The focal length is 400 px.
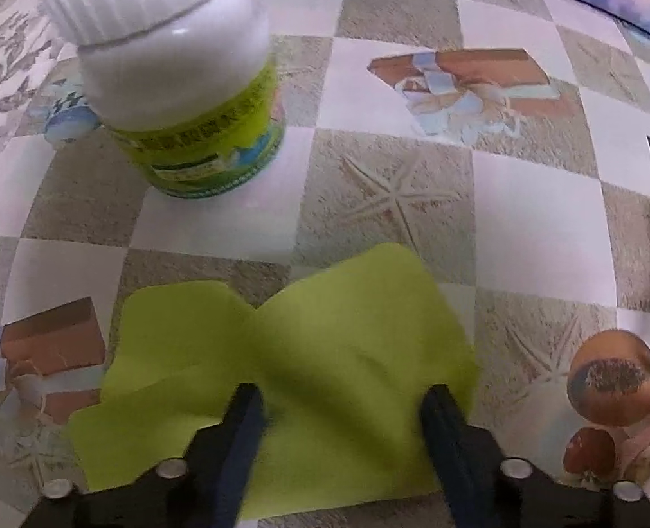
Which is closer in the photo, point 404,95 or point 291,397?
point 291,397

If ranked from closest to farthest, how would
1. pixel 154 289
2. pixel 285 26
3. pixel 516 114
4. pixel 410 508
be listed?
pixel 410 508
pixel 154 289
pixel 516 114
pixel 285 26

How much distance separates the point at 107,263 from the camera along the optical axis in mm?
142

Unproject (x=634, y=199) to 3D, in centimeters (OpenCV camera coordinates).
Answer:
(14.9, -3.5, 14.7)

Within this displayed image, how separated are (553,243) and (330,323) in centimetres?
9.6

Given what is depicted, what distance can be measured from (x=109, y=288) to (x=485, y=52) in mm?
211

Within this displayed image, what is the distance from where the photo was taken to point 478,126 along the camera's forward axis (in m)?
0.16

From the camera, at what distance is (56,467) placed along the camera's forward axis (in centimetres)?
11.5

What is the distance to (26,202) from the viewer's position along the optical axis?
0.507 ft

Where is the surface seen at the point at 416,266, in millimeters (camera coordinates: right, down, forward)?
(31, 1, 133)

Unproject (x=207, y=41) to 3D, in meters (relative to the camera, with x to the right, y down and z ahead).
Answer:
(-0.028, -0.054, 0.081)

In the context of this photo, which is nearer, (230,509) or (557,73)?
(230,509)

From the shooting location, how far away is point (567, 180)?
150 millimetres

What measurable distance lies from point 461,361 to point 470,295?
2.6 cm

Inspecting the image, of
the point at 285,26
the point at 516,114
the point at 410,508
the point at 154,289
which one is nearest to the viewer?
the point at 410,508

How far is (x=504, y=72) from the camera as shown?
6.73 inches

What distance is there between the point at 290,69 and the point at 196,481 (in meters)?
0.17

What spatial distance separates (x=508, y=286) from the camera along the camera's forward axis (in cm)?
13.5

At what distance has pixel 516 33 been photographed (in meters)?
0.18

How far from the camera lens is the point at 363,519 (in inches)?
4.34

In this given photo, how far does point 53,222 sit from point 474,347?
18.4 centimetres

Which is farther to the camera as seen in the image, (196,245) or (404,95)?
(404,95)

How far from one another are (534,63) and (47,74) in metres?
0.29
